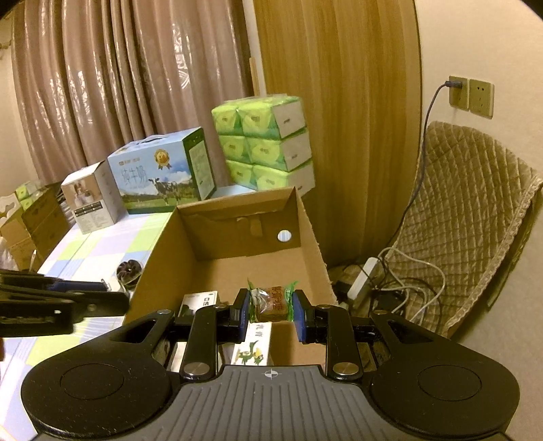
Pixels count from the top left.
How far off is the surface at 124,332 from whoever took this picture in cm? Estimated at 6.9 cm.
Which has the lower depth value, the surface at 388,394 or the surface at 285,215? It's the surface at 388,394.
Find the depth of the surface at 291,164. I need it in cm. Its depth is about 56.9 cm.
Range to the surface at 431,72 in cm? I'd estimate 53.2 cm.
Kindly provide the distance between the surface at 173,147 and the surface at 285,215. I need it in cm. Around 33.6 cm, point to point.
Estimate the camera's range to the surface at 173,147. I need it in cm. It's 55.5 cm away.
